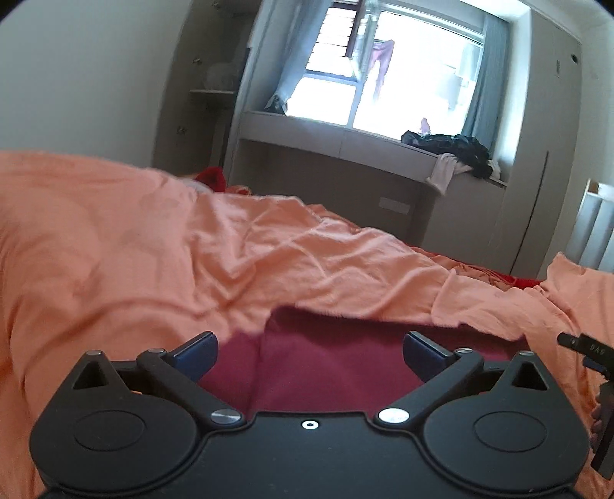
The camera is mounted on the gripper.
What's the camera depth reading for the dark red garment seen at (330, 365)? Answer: 0.26m
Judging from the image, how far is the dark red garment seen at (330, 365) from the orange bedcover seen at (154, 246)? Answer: 0.33m
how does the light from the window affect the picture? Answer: the window is so bright that the view outside is washed out.
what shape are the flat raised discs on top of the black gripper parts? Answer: round
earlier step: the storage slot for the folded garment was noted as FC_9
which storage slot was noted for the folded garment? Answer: the slot noted for the folded garment was FC_9.
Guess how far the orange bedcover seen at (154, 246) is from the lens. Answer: 0.41m
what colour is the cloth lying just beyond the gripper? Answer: dark red
